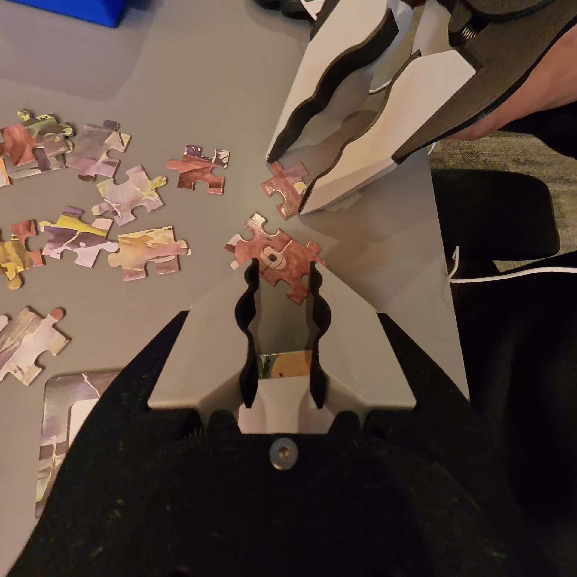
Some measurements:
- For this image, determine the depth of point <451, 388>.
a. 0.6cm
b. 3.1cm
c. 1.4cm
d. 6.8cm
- d
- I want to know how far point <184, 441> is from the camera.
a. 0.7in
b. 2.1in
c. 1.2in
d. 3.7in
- b
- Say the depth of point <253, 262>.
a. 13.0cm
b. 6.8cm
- a
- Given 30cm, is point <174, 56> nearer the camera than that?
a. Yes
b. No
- a
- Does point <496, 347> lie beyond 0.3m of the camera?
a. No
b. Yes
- a
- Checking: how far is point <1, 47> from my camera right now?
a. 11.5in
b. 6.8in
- b
